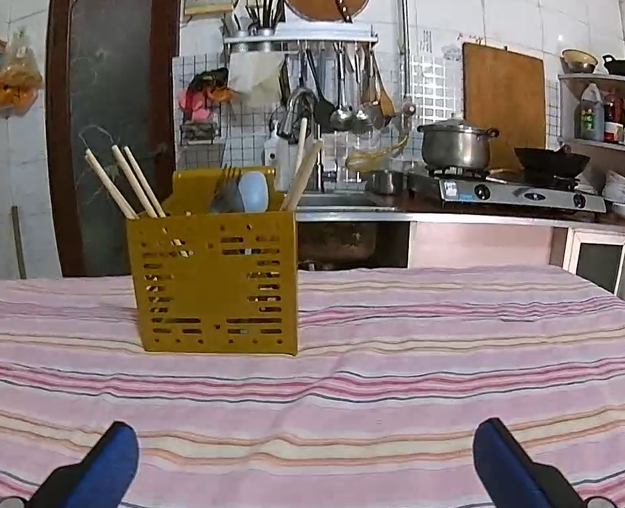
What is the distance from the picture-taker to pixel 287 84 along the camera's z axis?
150.5 cm

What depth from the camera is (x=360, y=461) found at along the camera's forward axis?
0.225 metres

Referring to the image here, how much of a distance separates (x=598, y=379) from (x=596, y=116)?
174.6 cm

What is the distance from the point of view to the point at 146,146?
5.265ft

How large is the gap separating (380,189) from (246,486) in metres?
1.461

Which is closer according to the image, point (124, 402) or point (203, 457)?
point (203, 457)

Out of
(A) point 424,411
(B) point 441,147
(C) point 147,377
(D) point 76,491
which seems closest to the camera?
(D) point 76,491

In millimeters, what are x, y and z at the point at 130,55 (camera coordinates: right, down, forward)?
(-766, -876, 1497)

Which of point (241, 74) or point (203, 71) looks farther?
point (203, 71)

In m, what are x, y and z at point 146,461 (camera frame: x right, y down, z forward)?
(-0.105, 0.128, 0.219)

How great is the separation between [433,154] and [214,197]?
3.591 ft

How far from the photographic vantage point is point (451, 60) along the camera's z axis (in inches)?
61.93

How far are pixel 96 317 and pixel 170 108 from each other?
4.482ft

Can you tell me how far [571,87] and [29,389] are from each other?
222.3cm

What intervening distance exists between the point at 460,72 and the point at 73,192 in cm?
178.7

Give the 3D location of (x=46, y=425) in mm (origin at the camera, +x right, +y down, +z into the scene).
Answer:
(-202, 123, 241)

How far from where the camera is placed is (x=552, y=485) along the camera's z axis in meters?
0.066

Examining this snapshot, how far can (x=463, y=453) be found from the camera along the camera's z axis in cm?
22.5

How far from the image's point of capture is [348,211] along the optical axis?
112.6cm

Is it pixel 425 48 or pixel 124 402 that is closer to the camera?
pixel 124 402

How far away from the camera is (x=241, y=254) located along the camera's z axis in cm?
34.8

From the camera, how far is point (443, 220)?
1.139m

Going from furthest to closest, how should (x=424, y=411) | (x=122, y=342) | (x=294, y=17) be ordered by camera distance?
(x=294, y=17) → (x=122, y=342) → (x=424, y=411)
